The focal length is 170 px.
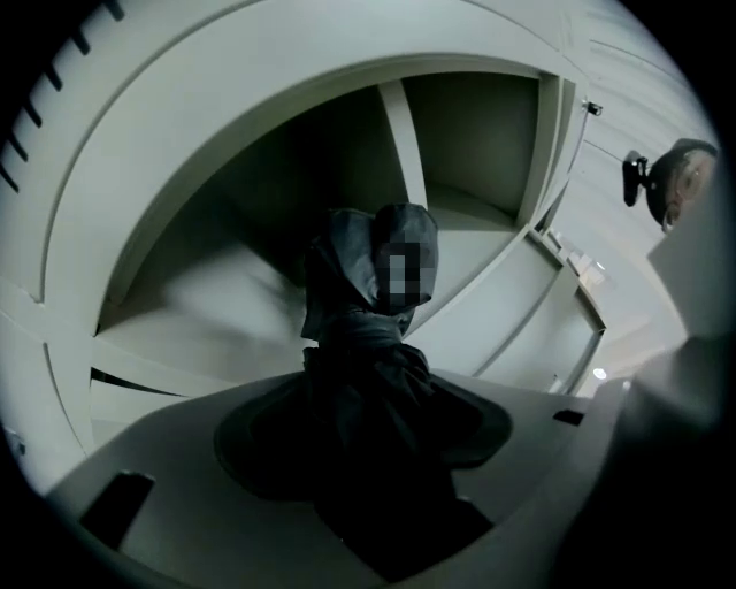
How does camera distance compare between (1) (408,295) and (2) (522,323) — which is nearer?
(1) (408,295)

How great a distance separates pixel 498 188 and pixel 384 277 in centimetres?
31.8

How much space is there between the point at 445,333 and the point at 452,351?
28mm

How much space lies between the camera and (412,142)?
107 mm

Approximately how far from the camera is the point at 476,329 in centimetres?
22.5

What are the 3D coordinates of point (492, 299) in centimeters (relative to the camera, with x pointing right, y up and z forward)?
(19.5, -1.1, 23.3)

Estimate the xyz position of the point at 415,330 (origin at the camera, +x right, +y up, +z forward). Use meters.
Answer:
(0.072, -0.056, 0.244)

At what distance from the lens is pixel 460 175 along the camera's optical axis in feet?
0.987

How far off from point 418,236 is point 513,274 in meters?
0.240

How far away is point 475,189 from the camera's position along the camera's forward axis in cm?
29.1

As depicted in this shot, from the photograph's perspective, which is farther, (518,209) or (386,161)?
(518,209)

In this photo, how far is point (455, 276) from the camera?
26.5 centimetres

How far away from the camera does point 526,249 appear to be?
24.1 cm

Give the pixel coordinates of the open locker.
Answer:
[207, 173]

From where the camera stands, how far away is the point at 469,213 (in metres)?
0.312

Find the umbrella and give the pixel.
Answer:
[368, 333]

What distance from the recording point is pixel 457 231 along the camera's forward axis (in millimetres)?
306

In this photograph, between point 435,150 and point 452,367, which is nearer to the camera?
point 452,367

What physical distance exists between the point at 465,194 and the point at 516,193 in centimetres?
12.4
